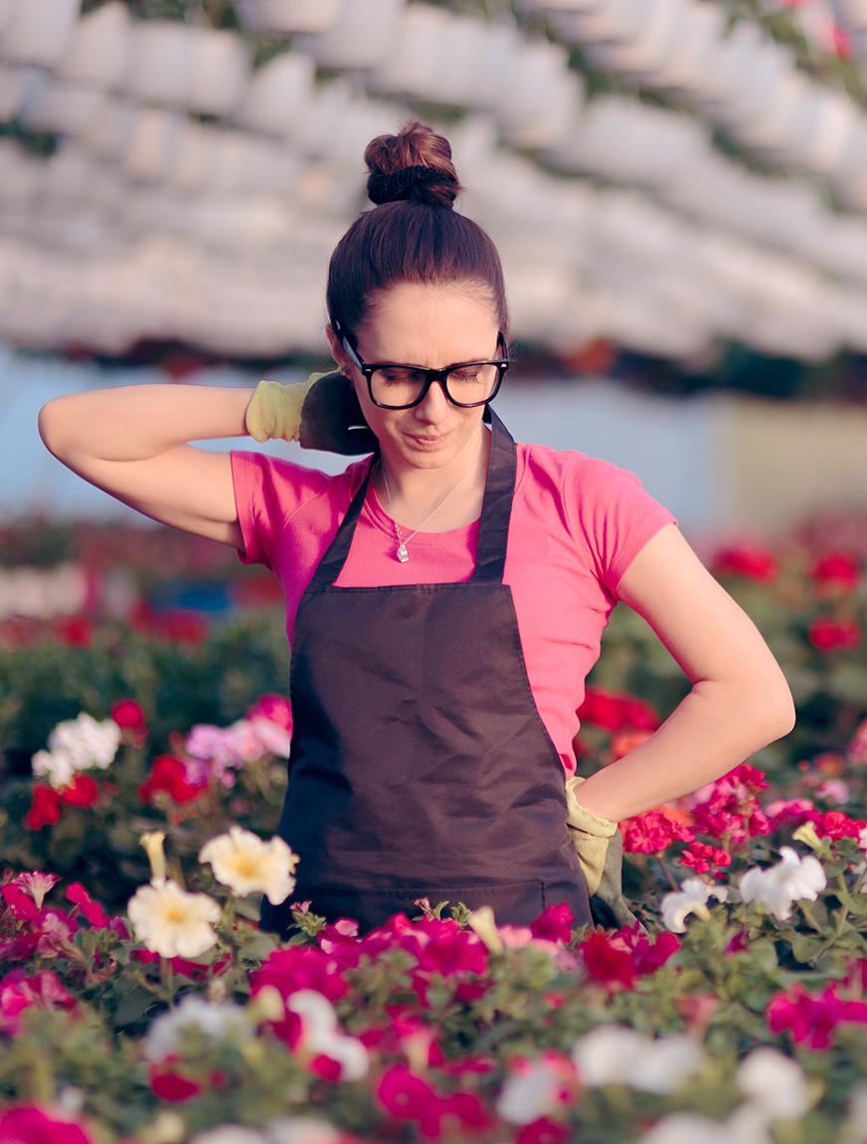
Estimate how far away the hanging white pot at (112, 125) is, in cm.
1152.3
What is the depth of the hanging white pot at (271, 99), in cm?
1037.5
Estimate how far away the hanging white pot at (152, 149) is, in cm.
1211.7
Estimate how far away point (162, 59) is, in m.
9.391
